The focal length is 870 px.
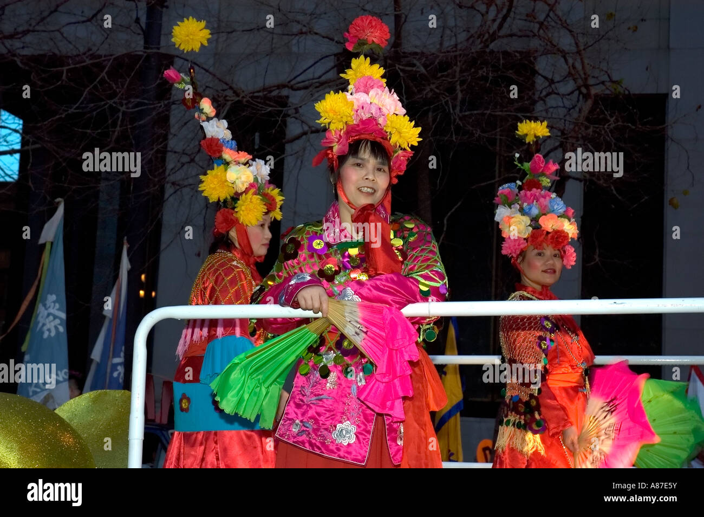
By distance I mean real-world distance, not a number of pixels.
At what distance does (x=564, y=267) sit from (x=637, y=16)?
2.14 m

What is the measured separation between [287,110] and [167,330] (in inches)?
82.6

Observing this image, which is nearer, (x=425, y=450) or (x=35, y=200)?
(x=425, y=450)

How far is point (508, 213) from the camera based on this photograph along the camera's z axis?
14.9 feet

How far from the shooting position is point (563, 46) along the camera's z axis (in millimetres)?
7086

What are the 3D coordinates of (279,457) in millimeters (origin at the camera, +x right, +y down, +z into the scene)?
(-217, 593, 2592)

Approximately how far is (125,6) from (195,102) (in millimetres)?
3625

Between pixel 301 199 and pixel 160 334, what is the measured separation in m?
1.63

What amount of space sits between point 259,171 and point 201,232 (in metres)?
2.83

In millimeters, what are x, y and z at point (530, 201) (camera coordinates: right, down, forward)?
(926, -293, 4500)

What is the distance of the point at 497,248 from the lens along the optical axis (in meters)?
7.17

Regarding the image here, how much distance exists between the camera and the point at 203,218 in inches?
287

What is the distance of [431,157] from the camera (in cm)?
708

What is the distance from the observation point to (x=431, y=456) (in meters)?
2.46

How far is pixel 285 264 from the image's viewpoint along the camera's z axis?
2.80m

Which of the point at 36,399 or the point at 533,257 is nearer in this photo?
the point at 533,257

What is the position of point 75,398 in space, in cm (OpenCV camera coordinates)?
(-112, 56, 351)

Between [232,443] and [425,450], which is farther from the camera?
[232,443]

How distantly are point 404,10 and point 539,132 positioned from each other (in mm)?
2825

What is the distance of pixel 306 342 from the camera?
101 inches

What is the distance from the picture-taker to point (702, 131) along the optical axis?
684cm
